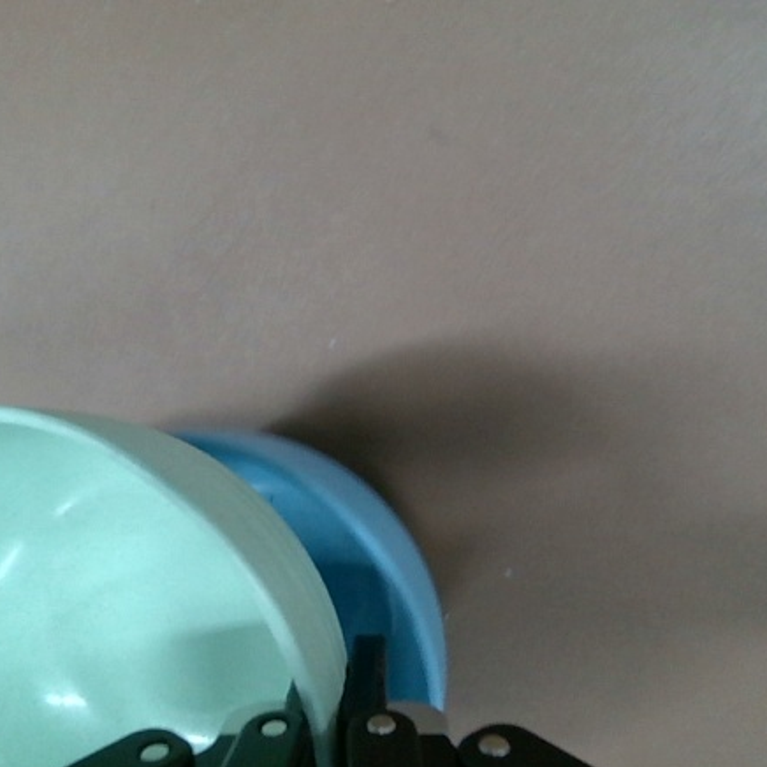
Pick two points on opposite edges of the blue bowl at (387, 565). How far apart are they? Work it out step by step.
Real size ≈ 8.6 cm
Opposite edges: (255, 435), (446, 673)
Size in pixels = √((446 − 255)² + (673 − 435)²) = 305 px
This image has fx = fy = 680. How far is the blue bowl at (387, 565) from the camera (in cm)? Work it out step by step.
Depth = focal length × real size ÷ size in pixels = 680 × 8.6 ÷ 305 = 19.2 cm
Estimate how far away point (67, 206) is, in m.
0.229
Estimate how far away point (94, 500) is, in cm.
17.1
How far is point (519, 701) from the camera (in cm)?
21.7
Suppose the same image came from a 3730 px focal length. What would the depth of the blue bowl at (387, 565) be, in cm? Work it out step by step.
Depth = focal length × real size ÷ size in pixels = 3730 × 8.6 ÷ 305 = 105.2 cm
